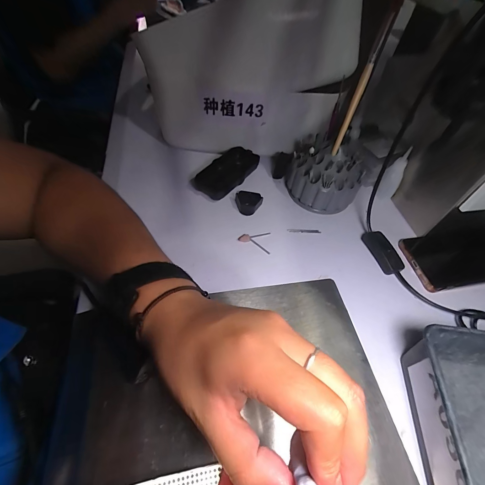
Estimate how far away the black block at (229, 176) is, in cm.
41.9
